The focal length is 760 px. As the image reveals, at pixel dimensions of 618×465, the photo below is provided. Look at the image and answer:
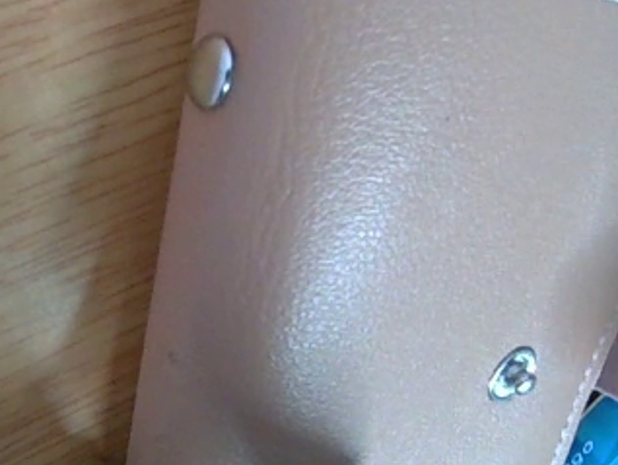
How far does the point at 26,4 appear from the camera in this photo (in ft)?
0.216

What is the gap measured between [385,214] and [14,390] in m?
0.044

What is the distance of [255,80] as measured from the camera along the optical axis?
2.71 inches

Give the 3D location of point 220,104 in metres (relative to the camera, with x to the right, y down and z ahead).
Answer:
(-0.008, -0.012, 0.070)

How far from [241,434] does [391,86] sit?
0.039m

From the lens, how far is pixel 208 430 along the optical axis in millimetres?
79

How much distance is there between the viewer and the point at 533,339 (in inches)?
4.17

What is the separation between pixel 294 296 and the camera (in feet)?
0.249

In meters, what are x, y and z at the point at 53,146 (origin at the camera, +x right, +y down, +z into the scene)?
(-0.025, -0.008, 0.073)

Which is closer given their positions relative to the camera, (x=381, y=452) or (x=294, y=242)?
(x=294, y=242)

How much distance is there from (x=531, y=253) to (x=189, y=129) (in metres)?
0.047

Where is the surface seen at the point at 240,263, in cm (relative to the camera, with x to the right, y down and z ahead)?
(-0.7, 0.3, 7.4)

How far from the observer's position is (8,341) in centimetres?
7.8

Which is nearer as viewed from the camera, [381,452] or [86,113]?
[86,113]

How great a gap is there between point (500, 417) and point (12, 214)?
0.073 metres

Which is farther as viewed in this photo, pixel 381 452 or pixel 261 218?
pixel 381 452

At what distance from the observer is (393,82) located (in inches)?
2.84

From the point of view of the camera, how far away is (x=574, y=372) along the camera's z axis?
0.118 metres

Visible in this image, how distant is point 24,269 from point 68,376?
15 mm

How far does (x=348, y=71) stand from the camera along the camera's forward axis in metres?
0.069
